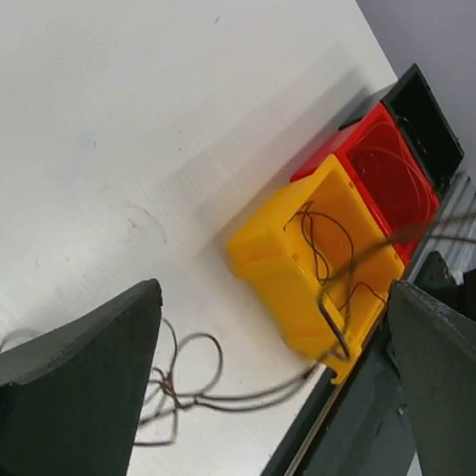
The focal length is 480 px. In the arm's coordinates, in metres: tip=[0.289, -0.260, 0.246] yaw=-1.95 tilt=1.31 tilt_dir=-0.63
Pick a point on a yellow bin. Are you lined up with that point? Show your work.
Yellow bin: pixel (319, 210)
Going straight down, the gripper lands at: (35, 344)
Error right in the image ≈ 0.239 m
Error up in the image ≈ 0.149 m
Image right, in the arm's axes = (cos(yaw), sin(yaw)) = (cos(-1.95), sin(-1.95)) = (-0.370, -0.929)
Image up, in the arm's axes = (-sin(yaw), cos(yaw)) = (0.929, -0.370)
Move = error right * image right + error up * image up = 0.239 * (-0.370, -0.929) + 0.149 * (0.929, -0.370) = (0.050, -0.277) m
Target = tip + move = (0.289, -0.260) + (0.050, -0.277) = (0.339, -0.537) m
Length of the move = sqrt(0.050^2 + (-0.277)^2) = 0.281 m
Lined up (within 0.02 m)? 0.281 >= 0.02, so no
